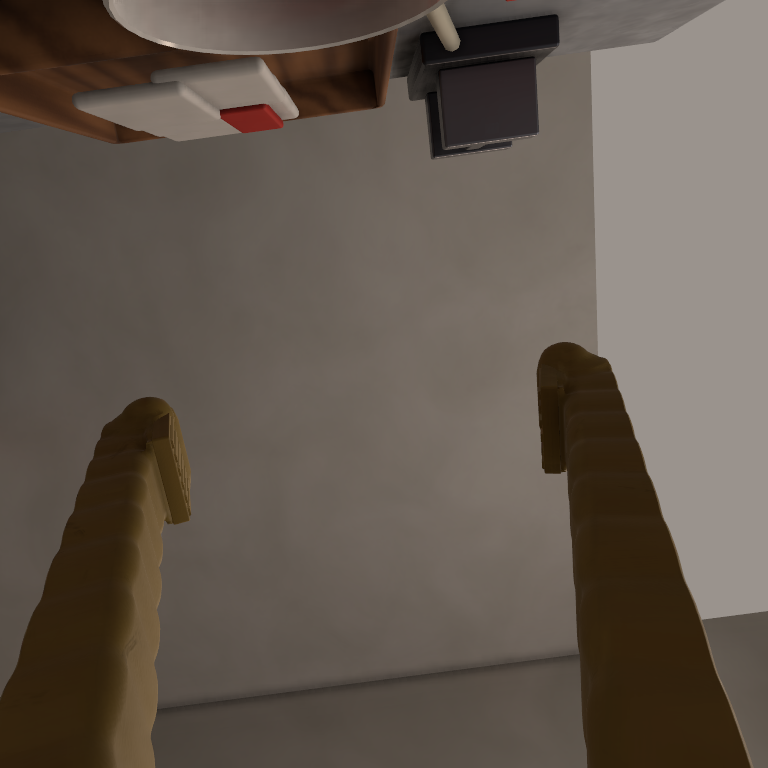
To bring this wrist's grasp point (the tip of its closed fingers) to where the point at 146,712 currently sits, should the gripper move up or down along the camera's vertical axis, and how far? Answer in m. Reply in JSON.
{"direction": "down", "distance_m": 0.049}

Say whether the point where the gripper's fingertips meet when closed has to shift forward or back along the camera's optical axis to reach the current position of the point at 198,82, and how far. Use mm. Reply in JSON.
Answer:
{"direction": "forward", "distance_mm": 115}

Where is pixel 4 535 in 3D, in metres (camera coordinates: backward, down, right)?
(-1.687, 0.447, -1.120)

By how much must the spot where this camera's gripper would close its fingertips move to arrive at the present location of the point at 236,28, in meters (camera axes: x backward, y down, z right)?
(-0.026, -0.174, -0.058)

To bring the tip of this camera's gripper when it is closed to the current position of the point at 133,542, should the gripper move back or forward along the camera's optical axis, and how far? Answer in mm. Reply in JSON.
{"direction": "back", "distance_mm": 99}

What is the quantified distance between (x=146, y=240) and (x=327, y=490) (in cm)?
83.9

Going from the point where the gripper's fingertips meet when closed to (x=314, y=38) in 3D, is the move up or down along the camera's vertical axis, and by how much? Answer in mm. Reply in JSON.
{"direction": "up", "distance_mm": 176}

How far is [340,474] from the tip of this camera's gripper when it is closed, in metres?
1.458

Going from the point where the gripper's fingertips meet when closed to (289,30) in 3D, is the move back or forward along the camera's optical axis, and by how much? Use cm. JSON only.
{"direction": "forward", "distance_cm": 3.4}

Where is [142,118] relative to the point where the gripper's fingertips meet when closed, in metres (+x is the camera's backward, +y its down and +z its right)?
(-0.163, -0.197, -0.158)

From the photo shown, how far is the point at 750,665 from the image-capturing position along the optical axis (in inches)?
68.60

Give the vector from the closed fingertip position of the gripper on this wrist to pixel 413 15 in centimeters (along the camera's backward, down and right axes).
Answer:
(-1.4, -17.3, 2.2)

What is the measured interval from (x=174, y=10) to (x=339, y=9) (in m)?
0.073

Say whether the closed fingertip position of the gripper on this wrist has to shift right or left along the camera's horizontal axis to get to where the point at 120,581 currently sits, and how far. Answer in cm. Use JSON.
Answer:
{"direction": "left", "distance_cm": 4.5}

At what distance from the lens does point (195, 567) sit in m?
1.737

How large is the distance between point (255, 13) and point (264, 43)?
12 mm

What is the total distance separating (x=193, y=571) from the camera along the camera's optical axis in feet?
5.712

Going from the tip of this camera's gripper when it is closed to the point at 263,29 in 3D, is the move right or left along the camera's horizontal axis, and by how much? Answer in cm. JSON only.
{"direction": "left", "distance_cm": 4.6}

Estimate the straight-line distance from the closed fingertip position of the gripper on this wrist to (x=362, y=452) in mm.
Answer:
1427

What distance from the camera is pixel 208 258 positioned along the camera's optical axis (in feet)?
4.857
